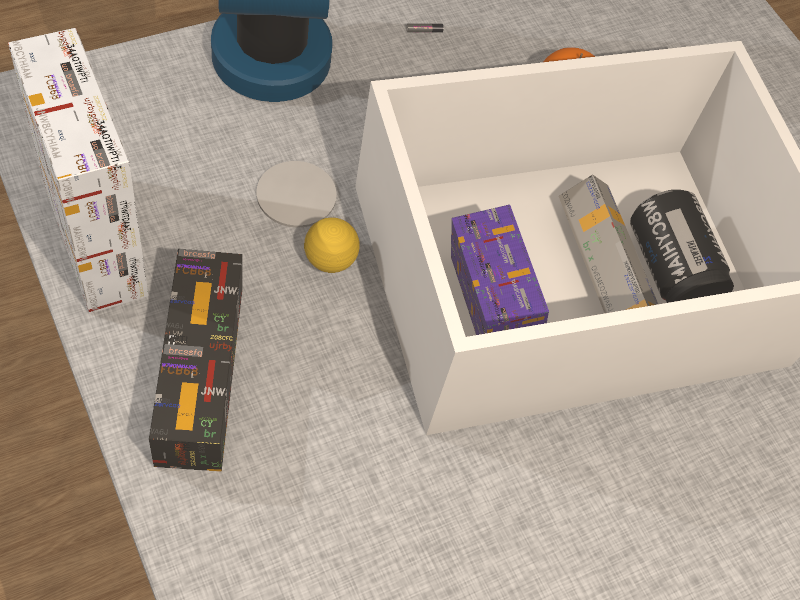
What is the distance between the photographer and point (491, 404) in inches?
40.33

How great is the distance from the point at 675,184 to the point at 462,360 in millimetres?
455

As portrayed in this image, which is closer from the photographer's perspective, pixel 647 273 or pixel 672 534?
pixel 672 534

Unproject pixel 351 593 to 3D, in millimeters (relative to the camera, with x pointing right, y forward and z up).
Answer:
(-43, 964, -259)

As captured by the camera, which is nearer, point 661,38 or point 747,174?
point 747,174

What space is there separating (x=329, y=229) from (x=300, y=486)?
0.845 ft

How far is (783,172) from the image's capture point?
1.080 metres

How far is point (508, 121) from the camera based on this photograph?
1.137m

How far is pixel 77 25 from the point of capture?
2.489 metres

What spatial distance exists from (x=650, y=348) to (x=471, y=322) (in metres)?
0.196

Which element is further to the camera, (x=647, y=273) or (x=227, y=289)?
(x=647, y=273)

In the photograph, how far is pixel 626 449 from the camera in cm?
106.9

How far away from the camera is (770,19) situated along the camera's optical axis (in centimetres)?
141.2

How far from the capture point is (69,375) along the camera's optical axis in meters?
2.045

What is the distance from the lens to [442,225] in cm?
117.6

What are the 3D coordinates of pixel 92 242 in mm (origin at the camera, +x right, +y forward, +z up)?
(-276, 977, 52)

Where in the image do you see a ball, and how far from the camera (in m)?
(331,245), 1.087 m

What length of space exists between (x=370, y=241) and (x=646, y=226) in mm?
291
